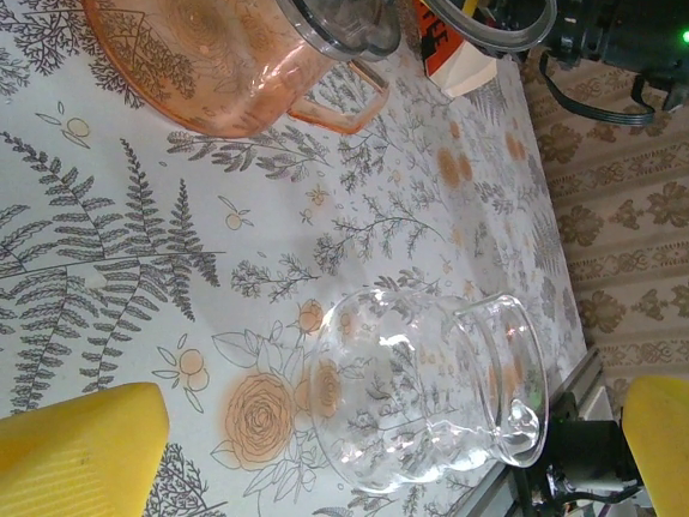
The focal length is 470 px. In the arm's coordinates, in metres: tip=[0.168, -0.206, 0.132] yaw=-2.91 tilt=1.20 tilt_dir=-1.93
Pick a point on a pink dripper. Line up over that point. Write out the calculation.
Pink dripper: at (198, 31)
Where the gripper would land: (105, 420)
Offset right in the image ≈ 0.000 m
Offset up in the image ≈ 0.178 m
Image right, in the arm's axes = (cos(yaw), sin(yaw)) = (cos(-2.91), sin(-2.91)) = (-0.973, -0.230)
Image up, in the arm's axes = (-sin(yaw), cos(yaw)) = (0.230, -0.973)
Move = offset right * image right + offset up * image up = 0.000 * (-0.973, -0.230) + 0.178 * (0.230, -0.973) = (0.041, -0.173) m
Goal = tip + move = (0.168, -0.206) + (0.041, -0.173) = (0.209, -0.379) m
Distance to move = sqrt(0.041^2 + (-0.173)^2) = 0.178 m
Lined up before the move (within 0.02 m)? 0.178 >= 0.02, so no
